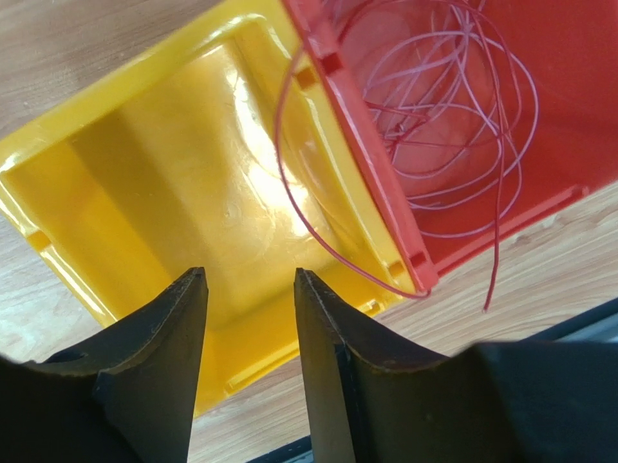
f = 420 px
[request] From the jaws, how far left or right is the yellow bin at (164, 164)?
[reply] 4.6 cm left
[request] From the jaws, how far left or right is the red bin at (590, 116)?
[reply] 15.6 cm right
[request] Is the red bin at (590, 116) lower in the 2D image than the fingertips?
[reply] No
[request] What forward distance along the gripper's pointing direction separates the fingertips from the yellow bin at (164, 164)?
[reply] About 8.6 cm
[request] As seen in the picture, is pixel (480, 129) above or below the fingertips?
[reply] Above
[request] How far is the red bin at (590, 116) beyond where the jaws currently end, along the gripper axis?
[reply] About 7.9 cm
